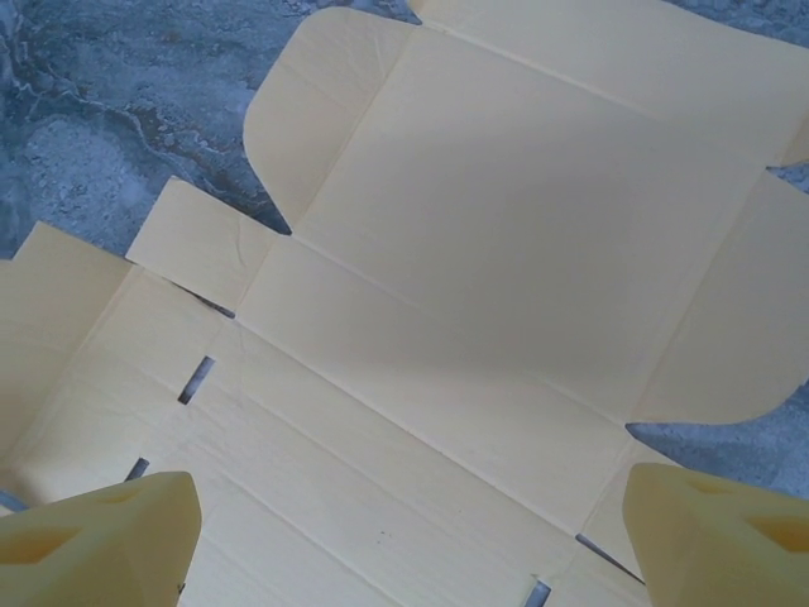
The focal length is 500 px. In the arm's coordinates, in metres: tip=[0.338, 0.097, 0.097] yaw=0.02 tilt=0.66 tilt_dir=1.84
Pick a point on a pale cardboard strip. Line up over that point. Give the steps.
Pale cardboard strip: pixel (731, 87)
Spot straight below the gripper: (455, 450)
Offset right in the image ≈ 0.103 m
Offset up in the image ≈ 0.124 m
Image right, in the arm's axes = (cos(yaw), sin(yaw)) = (cos(0.02), sin(0.02)) = (1.000, 0.020)
Image up, in the arm's axes = (-sin(yaw), cos(yaw)) = (-0.020, 1.000)
Move = offset right × image right + offset up × image up = 0.103 × (1.000, 0.020) + 0.124 × (-0.020, 1.000) = (0.101, 0.126) m
Goal = tip + move = (0.338, 0.097) + (0.101, 0.126) = (0.439, 0.223) m
Length of the move = √(0.101² + 0.126²) = 0.161 m
Lined up before the move (within 0.02 m)? 0.161 ≥ 0.02, so no
